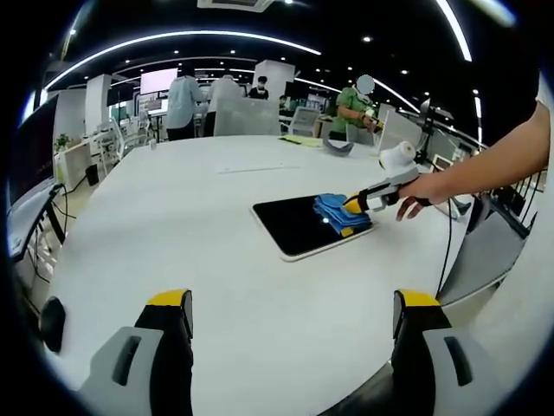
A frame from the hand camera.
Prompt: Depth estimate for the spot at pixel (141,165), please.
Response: 54.6cm.

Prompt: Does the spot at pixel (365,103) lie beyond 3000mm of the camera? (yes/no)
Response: No.

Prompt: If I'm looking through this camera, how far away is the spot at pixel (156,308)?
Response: 7.1cm.

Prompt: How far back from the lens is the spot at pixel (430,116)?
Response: 143.4cm.

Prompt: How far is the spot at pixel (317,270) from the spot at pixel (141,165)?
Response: 74.3cm.

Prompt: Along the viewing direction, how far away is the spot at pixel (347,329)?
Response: 18.8cm.

